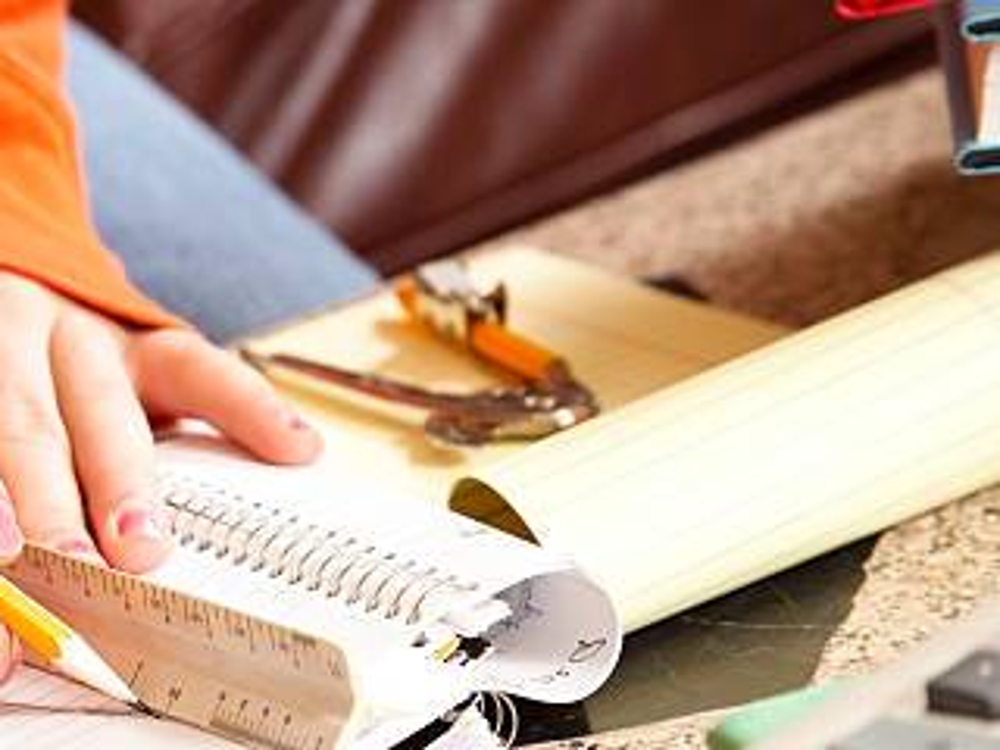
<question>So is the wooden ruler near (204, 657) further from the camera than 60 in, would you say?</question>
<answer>No.</answer>
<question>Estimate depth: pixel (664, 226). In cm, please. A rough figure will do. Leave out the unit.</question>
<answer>88</answer>
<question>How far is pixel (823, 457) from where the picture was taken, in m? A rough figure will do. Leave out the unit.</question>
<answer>0.68</answer>
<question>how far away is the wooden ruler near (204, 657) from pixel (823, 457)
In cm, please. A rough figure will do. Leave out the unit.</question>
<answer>13</answer>
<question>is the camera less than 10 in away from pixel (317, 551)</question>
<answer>No.</answer>
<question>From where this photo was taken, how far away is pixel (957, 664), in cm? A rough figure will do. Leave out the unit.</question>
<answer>54</answer>
